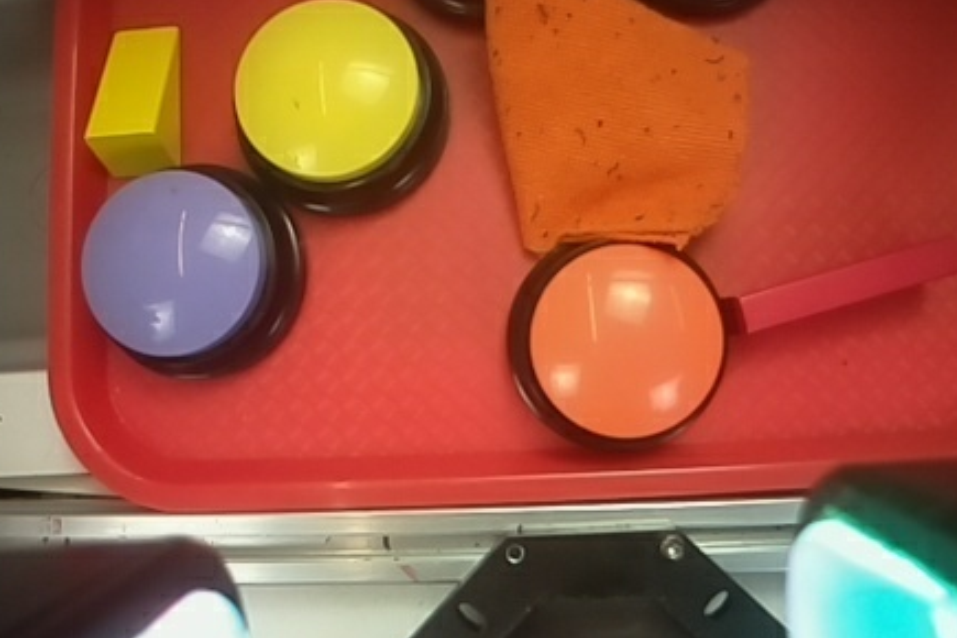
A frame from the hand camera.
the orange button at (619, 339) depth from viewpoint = 10.4 inches.
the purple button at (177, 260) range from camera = 10.3 inches.
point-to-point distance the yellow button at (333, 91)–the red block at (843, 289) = 8.1 inches.
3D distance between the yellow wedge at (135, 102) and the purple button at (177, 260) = 2.9 inches.
